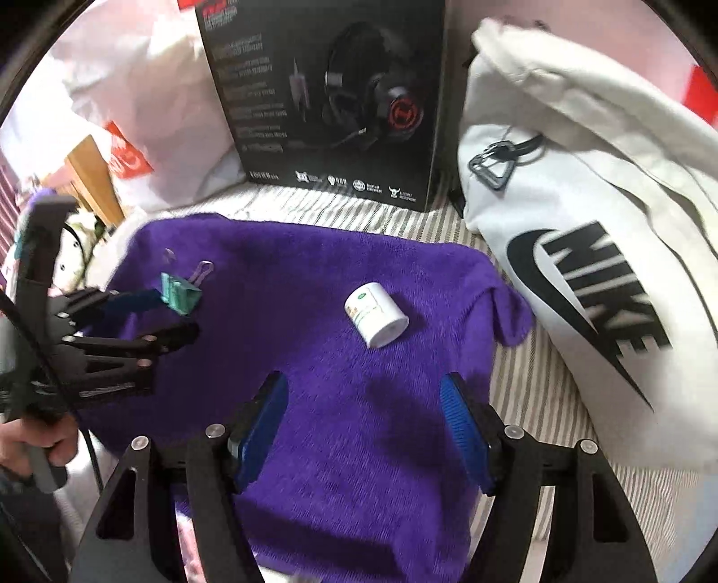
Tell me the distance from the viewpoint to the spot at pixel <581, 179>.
11.4 centimetres
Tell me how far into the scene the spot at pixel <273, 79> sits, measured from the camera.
16.3 centimetres
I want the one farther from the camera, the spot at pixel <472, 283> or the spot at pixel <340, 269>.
the spot at pixel <340, 269>
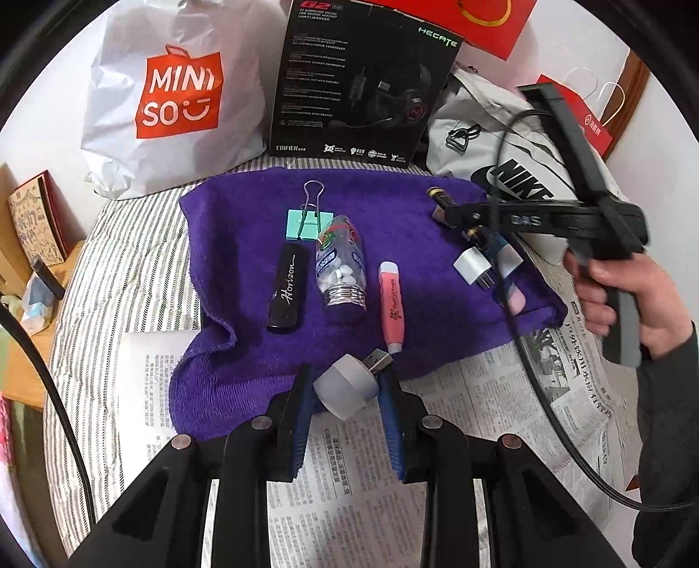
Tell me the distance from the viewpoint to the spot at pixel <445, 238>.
28.8 centimetres
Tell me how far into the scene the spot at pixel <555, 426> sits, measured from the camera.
19.0 centimetres
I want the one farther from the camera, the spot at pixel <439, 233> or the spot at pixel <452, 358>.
the spot at pixel <439, 233>
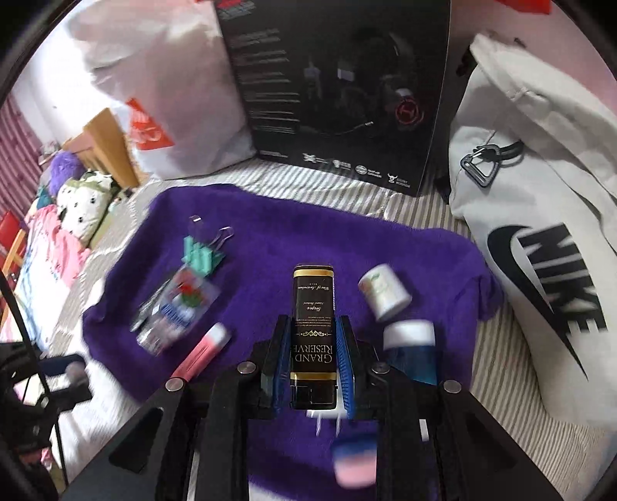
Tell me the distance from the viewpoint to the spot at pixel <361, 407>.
6.3 centimetres
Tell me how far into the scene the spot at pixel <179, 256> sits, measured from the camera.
22.7 centimetres
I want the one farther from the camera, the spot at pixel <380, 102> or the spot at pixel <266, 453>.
the spot at pixel <380, 102>
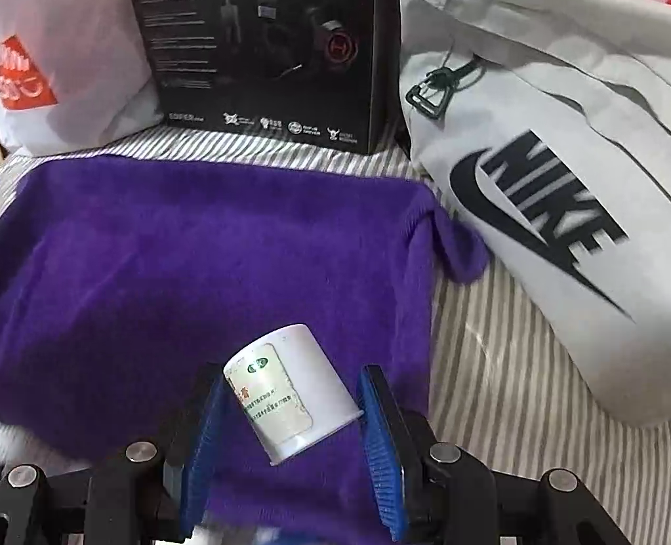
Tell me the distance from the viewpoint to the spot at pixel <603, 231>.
16.9 centimetres
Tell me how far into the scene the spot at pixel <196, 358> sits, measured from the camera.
21.8 centimetres
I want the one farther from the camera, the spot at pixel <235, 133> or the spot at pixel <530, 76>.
the spot at pixel <235, 133>
